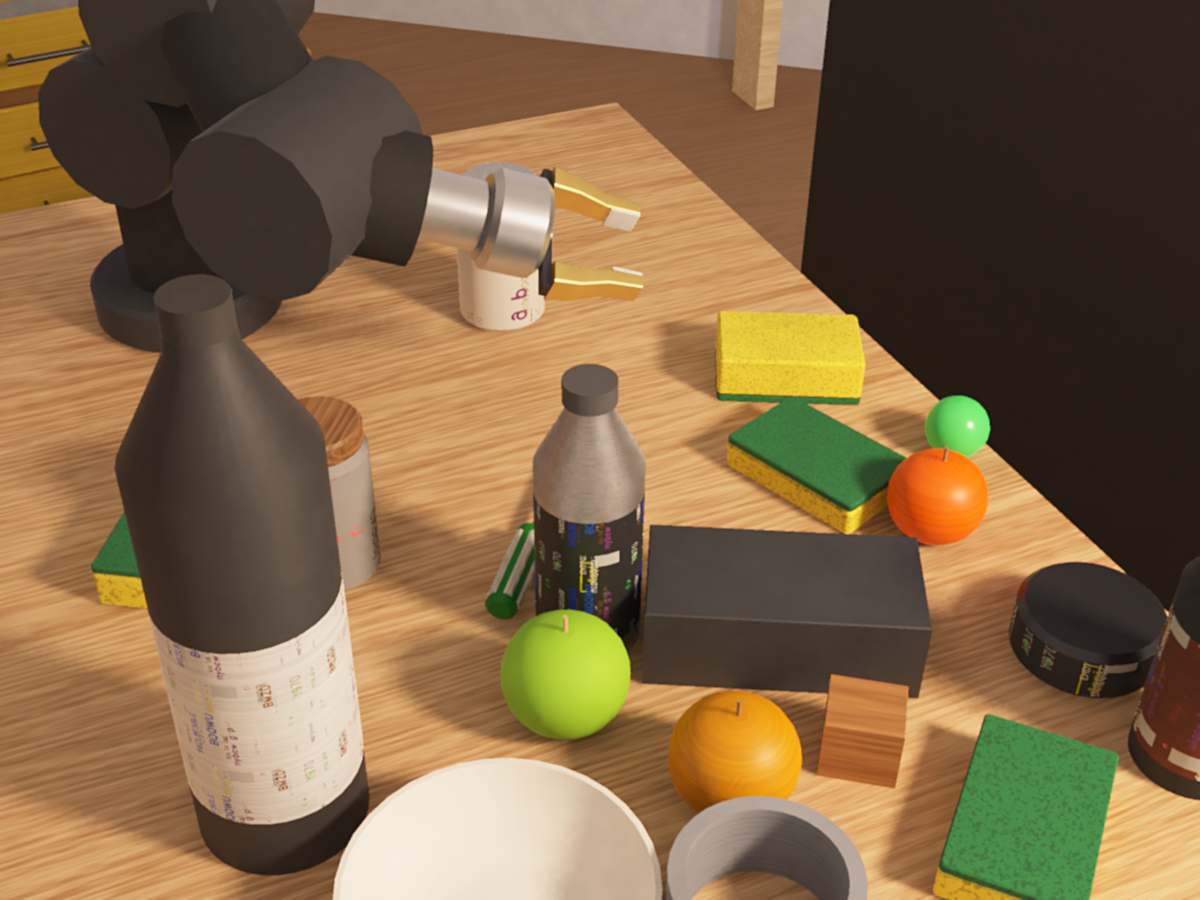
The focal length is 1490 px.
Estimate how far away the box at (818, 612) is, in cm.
81.6
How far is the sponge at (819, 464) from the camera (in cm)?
100.3
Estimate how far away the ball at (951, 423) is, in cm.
97.8
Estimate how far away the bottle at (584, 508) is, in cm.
80.5
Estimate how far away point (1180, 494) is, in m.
1.23
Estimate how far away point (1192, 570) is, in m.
0.74
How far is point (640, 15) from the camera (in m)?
3.44
